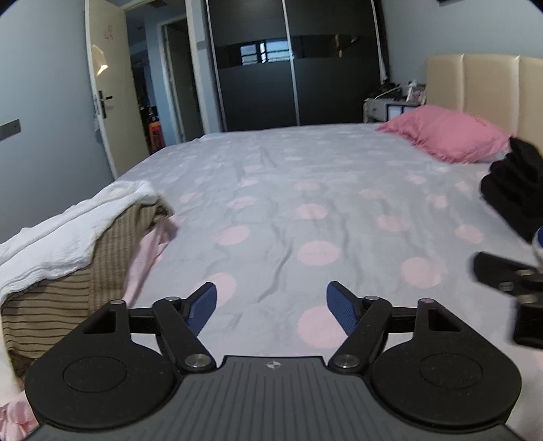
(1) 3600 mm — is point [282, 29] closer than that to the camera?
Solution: yes
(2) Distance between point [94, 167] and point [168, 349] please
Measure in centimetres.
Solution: About 208.8 cm.
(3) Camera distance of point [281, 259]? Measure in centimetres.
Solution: The depth is 40.6 cm.
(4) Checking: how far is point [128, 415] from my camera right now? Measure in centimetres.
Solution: The depth is 3.6 cm.
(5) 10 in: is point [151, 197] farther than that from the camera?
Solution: yes
